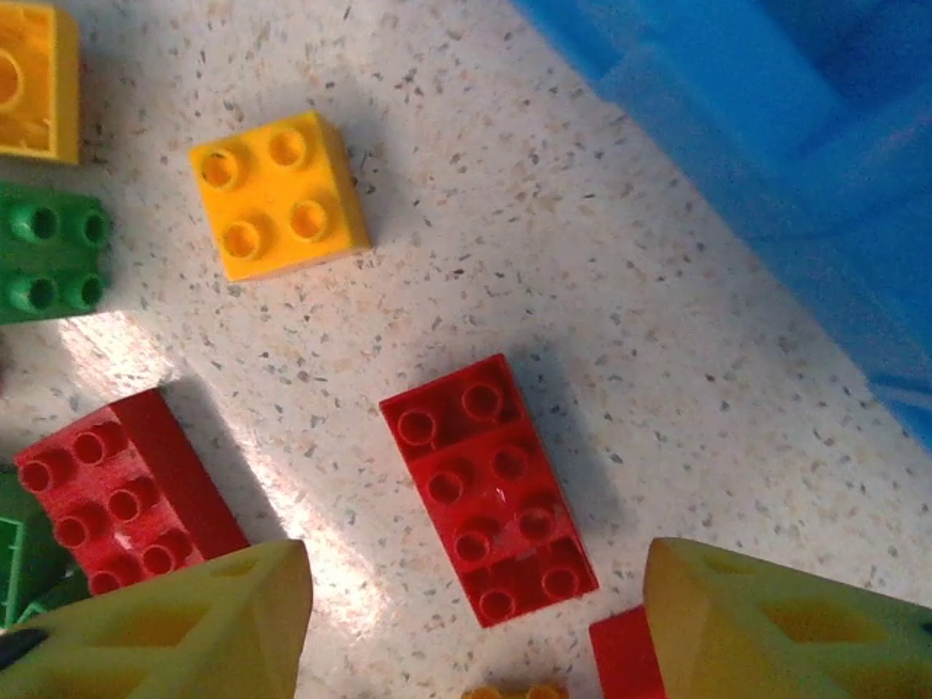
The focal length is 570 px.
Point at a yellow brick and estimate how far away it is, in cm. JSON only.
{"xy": [280, 197], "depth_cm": 12.8}
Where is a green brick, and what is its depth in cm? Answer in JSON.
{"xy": [53, 232], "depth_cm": 13.1}
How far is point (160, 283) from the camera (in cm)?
15.3
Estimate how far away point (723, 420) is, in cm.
14.9
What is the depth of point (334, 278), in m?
0.150
